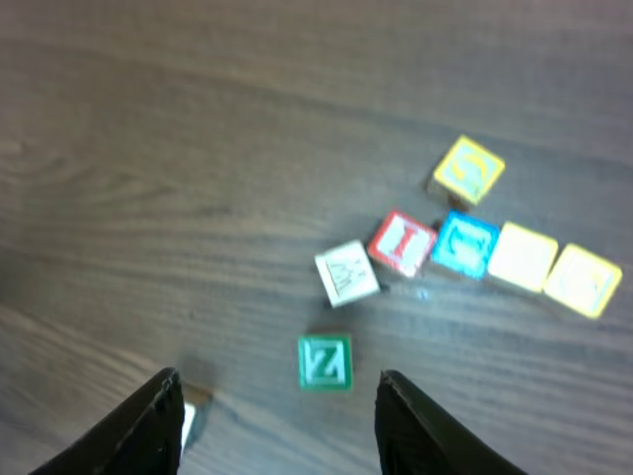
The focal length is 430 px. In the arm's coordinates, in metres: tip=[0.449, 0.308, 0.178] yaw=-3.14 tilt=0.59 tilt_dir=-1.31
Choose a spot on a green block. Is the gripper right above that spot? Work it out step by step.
Green block: pixel (323, 348)
Going straight down, the gripper lands at: (323, 333)
Error right in the image: about 0.000 m
Error up in the image: about -0.008 m
Image right, in the arm's axes = (cos(yaw), sin(yaw)) = (cos(-3.14), sin(-3.14)) = (-1.000, -0.002)
Image up, in the arm's axes = (-sin(yaw), cos(yaw)) = (0.002, -1.000)
Move = error right * image right + error up * image up = 0.000 * (-1.000, -0.002) + (-0.008) * (0.002, -1.000) = (0.000, 0.008) m
Goal = tip + move = (0.449, 0.308) + (0.000, 0.008) = (0.449, 0.316) m
Length of the move = sqrt(0.000^2 + 0.008^2) = 0.008 m
Lined up (within 0.02 m)? 0.008 < 0.02, so yes
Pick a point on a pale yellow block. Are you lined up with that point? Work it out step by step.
Pale yellow block: pixel (584, 279)
Going straight down, the gripper lands at: (323, 333)
Error right in the image: about 0.137 m
Error up in the image: about 0.032 m
Image right, in the arm's axes = (cos(yaw), sin(yaw)) = (cos(-3.14), sin(-3.14)) = (-1.000, -0.002)
Image up, in the arm's axes = (-sin(yaw), cos(yaw)) = (0.002, -1.000)
Move = error right * image right + error up * image up = 0.137 * (-1.000, -0.002) + 0.032 * (0.002, -1.000) = (-0.137, -0.032) m
Goal = tip + move = (0.449, 0.308) + (-0.137, -0.032) = (0.312, 0.276) m
Length of the move = sqrt((-0.137)^2 + (-0.032)^2) = 0.141 m
Lined up (within 0.02 m)? 0.141 >= 0.02, so no
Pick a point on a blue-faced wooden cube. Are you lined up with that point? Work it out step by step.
Blue-faced wooden cube: pixel (467, 239)
Going straight down, the gripper lands at: (323, 333)
Error right in the image: about 0.080 m
Error up in the image: about 0.054 m
Image right, in the arm's axes = (cos(yaw), sin(yaw)) = (cos(-3.14), sin(-3.14)) = (-1.000, -0.002)
Image up, in the arm's axes = (-sin(yaw), cos(yaw)) = (0.002, -1.000)
Move = error right * image right + error up * image up = 0.080 * (-1.000, -0.002) + 0.054 * (0.002, -1.000) = (-0.080, -0.054) m
Goal = tip + move = (0.449, 0.308) + (-0.080, -0.054) = (0.369, 0.254) m
Length of the move = sqrt((-0.080)^2 + (-0.054)^2) = 0.097 m
Lined up (within 0.02 m)? 0.097 >= 0.02, so no
